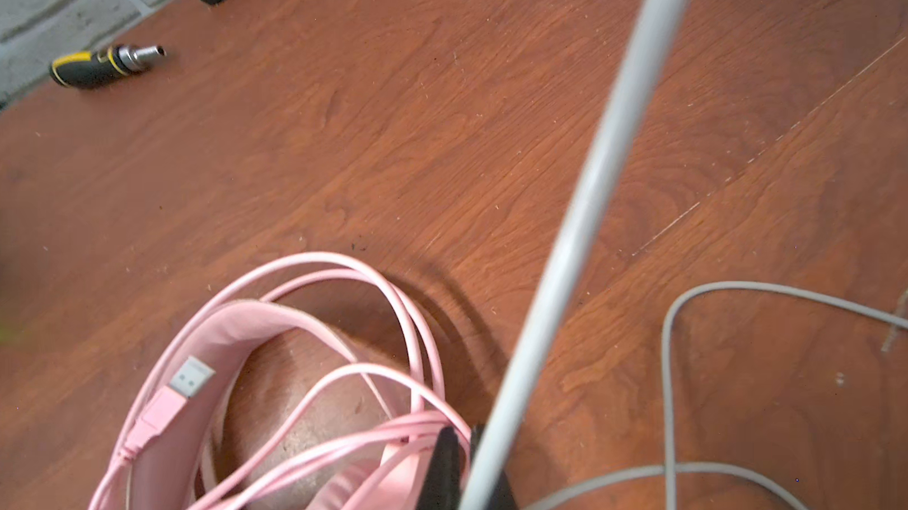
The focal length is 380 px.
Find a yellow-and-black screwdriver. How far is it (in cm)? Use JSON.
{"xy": [84, 69], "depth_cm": 37.4}
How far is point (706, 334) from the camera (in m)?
0.20
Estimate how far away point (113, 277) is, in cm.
29.9
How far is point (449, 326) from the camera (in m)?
0.23
